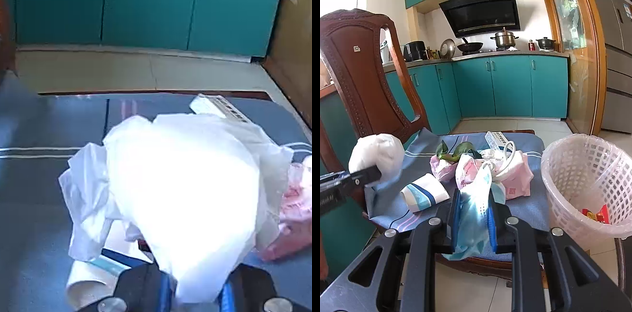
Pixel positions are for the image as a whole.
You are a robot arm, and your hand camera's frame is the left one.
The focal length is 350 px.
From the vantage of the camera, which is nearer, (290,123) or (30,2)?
(290,123)

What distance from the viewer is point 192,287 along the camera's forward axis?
9.1cm

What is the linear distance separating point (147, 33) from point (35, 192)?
1.428m

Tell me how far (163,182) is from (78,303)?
17.1cm

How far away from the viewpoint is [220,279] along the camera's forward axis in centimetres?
9.1

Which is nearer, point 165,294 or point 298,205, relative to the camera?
point 165,294

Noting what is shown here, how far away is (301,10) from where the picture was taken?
4.562ft

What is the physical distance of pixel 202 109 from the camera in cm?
42.5

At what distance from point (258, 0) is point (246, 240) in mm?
1714

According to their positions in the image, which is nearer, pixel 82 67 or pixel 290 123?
pixel 290 123

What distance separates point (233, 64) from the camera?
172.3 cm

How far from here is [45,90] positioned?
1.341m

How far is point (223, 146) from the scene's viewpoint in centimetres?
10.3

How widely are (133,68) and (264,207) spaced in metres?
1.529

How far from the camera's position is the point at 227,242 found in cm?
8.9

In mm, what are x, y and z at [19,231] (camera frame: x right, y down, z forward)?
(-125, 68, 299)

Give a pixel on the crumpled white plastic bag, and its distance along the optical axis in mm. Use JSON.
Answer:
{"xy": [190, 196], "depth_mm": 98}

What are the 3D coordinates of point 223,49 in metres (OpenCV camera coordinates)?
(0.333, -0.538, 1.707)
